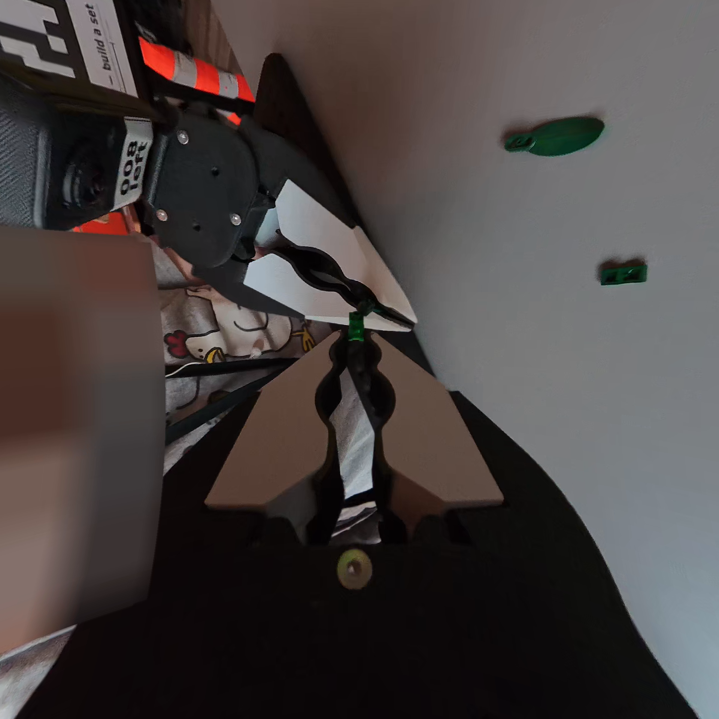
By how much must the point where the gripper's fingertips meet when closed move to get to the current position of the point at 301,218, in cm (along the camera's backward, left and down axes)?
(-0.6, 2.9, -6.1)

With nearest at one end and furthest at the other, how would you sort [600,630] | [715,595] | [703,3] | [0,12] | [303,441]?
[600,630]
[303,441]
[703,3]
[715,595]
[0,12]

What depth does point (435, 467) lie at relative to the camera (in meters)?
0.07

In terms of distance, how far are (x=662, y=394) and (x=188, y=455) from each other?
20.9 centimetres

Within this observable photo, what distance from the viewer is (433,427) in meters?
0.08

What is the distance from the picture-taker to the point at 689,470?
150 millimetres

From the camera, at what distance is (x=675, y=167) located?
0.13m

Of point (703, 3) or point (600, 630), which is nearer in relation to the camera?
point (600, 630)

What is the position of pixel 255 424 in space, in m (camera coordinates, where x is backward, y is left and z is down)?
(-0.083, 0.029, 0.018)

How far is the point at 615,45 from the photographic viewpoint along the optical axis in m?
0.14

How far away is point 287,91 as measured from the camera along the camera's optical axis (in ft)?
1.01

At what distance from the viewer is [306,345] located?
38.4 centimetres

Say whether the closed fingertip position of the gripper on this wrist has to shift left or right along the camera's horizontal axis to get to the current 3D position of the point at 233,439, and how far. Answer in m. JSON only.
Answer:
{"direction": "left", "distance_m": 0.031}

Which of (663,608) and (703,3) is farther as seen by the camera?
(663,608)

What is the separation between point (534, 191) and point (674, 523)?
0.642 ft

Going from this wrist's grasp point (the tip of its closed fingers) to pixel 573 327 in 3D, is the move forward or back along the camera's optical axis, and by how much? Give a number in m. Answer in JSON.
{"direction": "forward", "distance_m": 0.022}

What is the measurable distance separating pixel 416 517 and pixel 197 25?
10.962ft

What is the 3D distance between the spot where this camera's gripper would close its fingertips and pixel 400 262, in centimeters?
13.9

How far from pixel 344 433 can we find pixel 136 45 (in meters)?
0.77

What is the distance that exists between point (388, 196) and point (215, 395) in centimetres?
27.0

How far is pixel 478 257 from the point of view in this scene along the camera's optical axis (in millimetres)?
210

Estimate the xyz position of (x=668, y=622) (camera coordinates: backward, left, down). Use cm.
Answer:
(-17.2, -17.6, 15.0)

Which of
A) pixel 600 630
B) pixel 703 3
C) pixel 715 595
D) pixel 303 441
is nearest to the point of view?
pixel 600 630

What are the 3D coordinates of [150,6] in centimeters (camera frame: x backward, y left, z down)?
(-232.5, 160.9, -272.4)

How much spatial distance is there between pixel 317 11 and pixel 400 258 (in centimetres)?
23.7

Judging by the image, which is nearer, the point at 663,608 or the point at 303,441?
the point at 303,441

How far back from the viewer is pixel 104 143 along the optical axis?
10.9 centimetres
